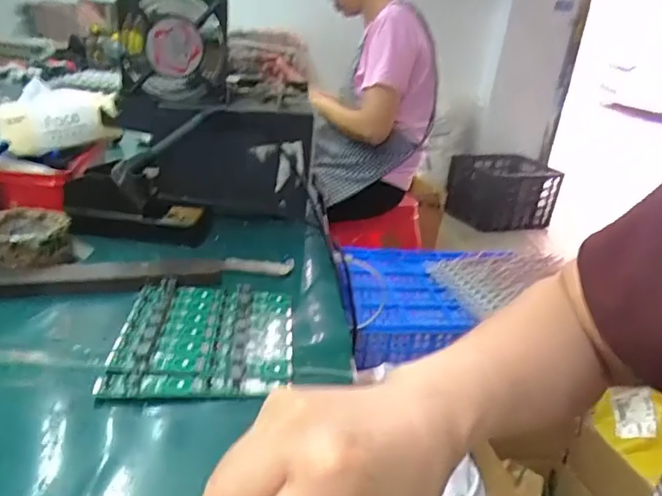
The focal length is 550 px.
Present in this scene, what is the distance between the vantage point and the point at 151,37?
22.55 inches

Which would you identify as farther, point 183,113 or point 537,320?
point 183,113

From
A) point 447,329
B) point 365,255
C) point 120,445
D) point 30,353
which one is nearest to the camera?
point 120,445

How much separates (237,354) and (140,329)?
3.22 inches

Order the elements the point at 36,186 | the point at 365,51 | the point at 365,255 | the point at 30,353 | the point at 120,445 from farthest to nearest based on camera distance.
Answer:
the point at 365,51, the point at 365,255, the point at 36,186, the point at 30,353, the point at 120,445

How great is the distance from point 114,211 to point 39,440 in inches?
12.42

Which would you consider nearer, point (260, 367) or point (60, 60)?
point (260, 367)

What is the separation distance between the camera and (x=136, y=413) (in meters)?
0.362

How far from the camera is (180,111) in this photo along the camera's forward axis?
0.634 meters

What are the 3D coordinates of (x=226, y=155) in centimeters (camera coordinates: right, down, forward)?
(-12.7, -11.2, 65.9)

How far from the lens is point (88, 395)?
0.363m

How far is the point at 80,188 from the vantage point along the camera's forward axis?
577mm

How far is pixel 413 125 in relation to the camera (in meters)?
1.550

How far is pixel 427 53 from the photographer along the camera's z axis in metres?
1.763

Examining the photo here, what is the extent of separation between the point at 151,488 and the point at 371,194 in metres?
1.355

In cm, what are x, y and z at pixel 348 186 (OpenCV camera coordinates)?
(4.7, -17.3, 154.3)

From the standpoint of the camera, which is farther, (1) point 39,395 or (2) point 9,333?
(2) point 9,333

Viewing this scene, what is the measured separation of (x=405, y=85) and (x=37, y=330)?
1441mm

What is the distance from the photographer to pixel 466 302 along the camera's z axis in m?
1.235

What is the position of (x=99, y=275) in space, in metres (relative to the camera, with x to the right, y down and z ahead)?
(-0.215, 0.025, 0.499)

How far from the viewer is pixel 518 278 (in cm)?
132.9

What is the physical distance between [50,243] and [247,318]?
7.73 inches

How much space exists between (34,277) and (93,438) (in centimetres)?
20.6
